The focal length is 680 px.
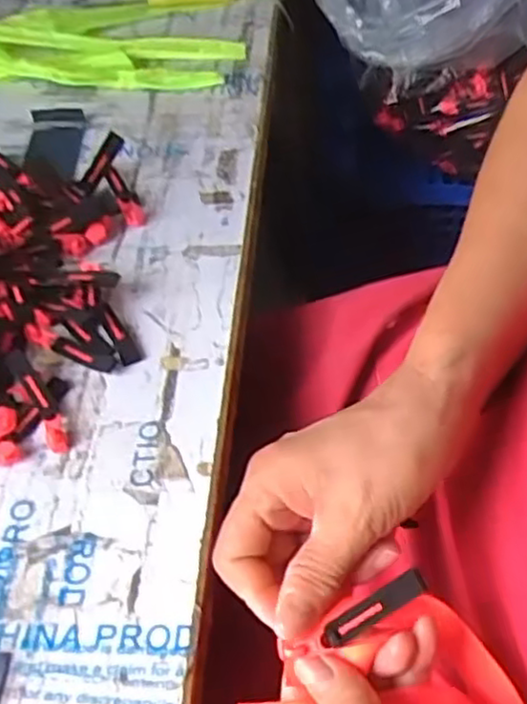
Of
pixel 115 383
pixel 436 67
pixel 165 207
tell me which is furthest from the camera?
pixel 436 67

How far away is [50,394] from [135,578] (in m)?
0.127

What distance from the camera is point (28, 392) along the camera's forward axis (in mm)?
432

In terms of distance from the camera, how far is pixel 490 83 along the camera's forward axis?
0.683 meters

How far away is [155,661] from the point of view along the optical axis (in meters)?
0.332

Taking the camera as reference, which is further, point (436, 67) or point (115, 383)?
point (436, 67)

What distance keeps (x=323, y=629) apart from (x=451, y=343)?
135 mm

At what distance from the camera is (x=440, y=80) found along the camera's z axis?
691mm

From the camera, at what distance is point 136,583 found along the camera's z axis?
0.359 meters

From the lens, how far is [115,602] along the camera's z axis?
1.162ft

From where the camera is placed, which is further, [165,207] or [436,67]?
[436,67]

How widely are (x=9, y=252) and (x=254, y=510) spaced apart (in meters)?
0.284

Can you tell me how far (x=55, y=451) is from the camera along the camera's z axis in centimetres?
41.3

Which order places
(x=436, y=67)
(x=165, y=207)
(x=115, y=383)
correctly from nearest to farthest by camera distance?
(x=115, y=383) < (x=165, y=207) < (x=436, y=67)

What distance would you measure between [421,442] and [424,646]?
89 mm

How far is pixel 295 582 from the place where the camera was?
27.8 centimetres

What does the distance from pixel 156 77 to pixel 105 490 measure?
0.358 meters

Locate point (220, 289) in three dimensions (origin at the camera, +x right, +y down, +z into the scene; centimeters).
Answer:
(-2.4, -3.6, 47.2)

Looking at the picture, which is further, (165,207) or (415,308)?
(165,207)

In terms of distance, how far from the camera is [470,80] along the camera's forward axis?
0.688 metres

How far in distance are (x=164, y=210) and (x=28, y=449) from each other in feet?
0.649

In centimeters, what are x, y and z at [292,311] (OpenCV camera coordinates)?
(2.6, -2.6, 53.2)

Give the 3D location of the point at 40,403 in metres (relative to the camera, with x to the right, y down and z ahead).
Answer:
(-0.126, 0.035, 0.430)
